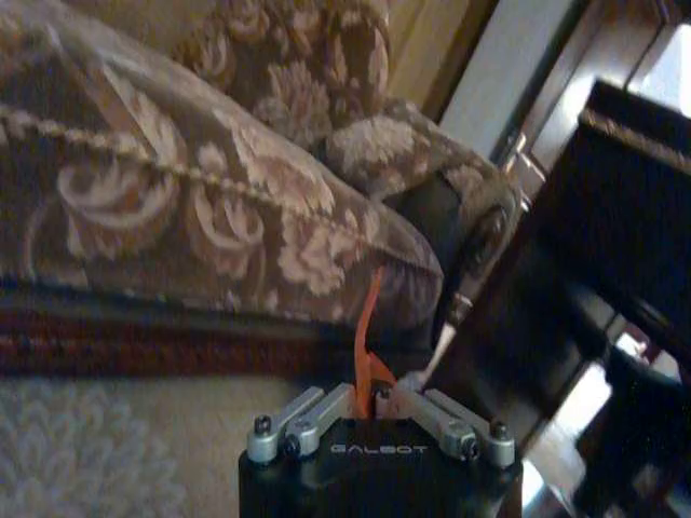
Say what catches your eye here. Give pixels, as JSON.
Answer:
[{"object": "bag", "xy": [363, 367]}]

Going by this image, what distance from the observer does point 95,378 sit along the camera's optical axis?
2.374 ft

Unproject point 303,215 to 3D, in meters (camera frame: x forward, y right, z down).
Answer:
(0.679, -0.087, -0.069)

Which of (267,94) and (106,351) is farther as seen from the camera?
(267,94)

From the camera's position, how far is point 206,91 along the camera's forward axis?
2.867ft

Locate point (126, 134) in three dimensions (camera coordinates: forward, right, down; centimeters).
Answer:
(46.8, -29.8, -12.9)

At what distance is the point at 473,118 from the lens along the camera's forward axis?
2.31 meters

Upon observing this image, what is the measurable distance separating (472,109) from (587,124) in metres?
1.98

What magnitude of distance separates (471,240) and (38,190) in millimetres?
1108

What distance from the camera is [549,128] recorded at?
7.129 ft

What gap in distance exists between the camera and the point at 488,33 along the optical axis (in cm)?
228.7

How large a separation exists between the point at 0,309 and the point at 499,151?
2280mm

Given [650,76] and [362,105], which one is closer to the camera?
[362,105]

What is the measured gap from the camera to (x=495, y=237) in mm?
1283

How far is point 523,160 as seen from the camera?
2.16m

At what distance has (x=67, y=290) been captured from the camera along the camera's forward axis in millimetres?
565

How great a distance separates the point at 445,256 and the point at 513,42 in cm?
157.6

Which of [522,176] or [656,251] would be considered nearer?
[656,251]
